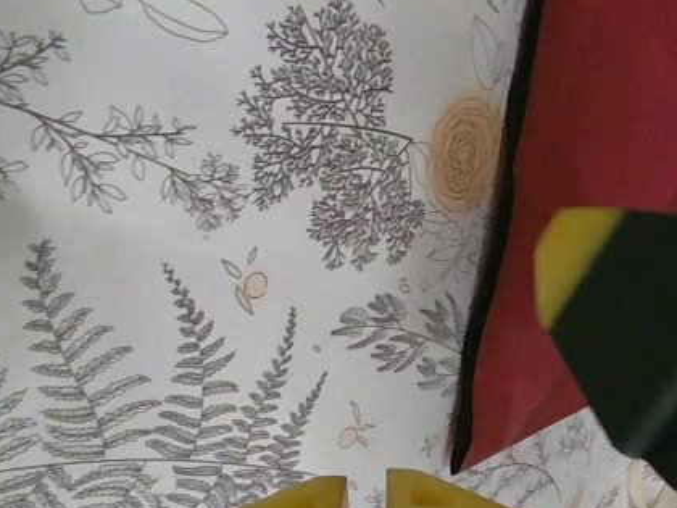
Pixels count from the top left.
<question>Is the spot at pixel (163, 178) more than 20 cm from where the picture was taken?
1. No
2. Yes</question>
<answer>1</answer>
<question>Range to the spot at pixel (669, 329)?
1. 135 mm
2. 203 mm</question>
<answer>1</answer>
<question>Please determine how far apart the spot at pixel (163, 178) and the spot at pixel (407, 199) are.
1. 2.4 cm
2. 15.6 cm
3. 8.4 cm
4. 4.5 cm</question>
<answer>3</answer>
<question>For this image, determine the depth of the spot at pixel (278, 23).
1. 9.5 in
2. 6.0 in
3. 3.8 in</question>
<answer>2</answer>
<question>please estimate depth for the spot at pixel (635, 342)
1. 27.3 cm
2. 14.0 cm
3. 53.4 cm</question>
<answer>2</answer>
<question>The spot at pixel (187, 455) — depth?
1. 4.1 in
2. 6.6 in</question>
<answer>2</answer>
